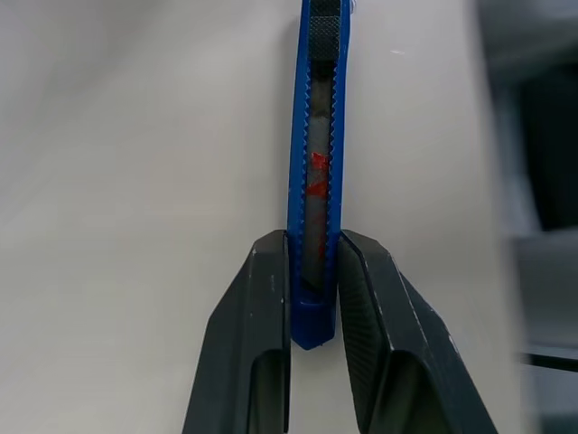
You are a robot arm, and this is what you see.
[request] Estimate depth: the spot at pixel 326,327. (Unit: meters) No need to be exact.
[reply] Its depth is about 0.09 meters.
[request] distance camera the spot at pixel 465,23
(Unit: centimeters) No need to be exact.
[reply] 13 centimeters.
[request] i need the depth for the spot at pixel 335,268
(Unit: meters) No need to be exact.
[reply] 0.09 meters from the camera.
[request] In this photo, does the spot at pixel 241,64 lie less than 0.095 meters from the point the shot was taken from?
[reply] No
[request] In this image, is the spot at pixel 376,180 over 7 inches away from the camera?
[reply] No
